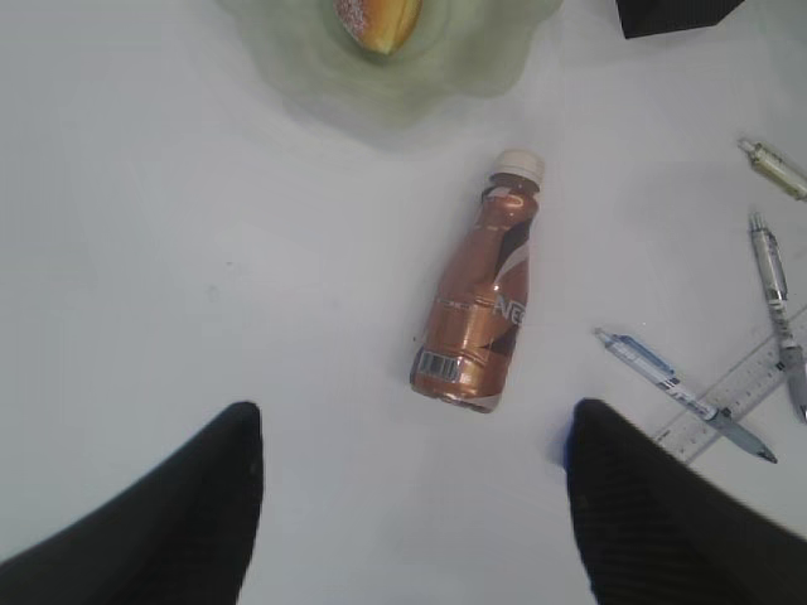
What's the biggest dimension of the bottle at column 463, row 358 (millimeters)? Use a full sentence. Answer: The estimate for the length of the bottle at column 463, row 358 is 163 millimeters.
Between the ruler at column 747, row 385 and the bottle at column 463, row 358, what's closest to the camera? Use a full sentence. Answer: Comparing the ruler at column 747, row 385 and the bottle at column 463, row 358, the smaller distance from the camera belongs to the bottle.
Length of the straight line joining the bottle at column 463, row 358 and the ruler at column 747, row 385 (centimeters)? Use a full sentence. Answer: Between the bottle at column 463, row 358 and the ruler at column 747, row 385, the distance is 20.8 centimeters.
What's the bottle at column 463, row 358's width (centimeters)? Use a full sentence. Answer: The estimated width of the bottle at column 463, row 358 is 5.0 centimeters.
